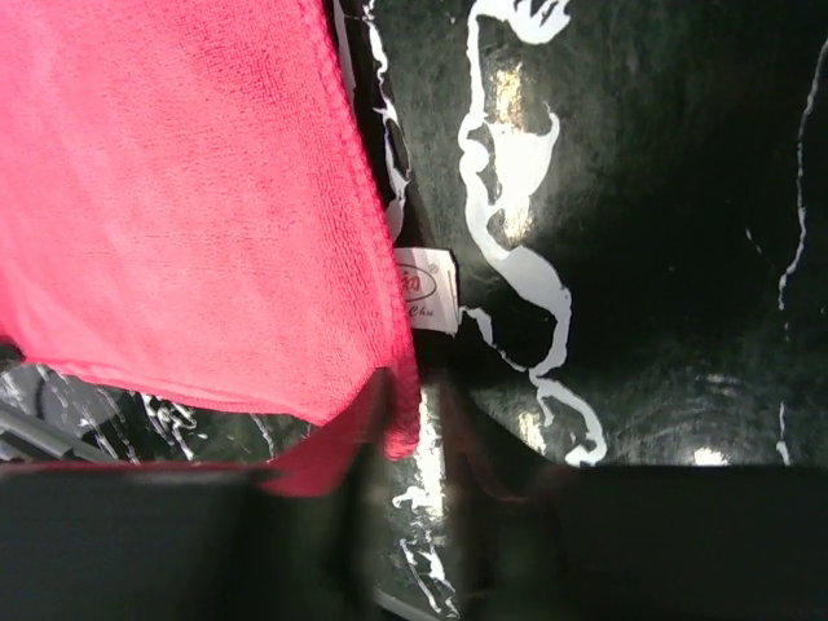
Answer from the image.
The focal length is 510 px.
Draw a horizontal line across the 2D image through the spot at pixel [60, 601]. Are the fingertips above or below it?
above
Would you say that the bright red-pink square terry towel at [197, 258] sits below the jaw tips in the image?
no
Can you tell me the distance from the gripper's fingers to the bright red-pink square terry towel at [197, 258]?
0.085m
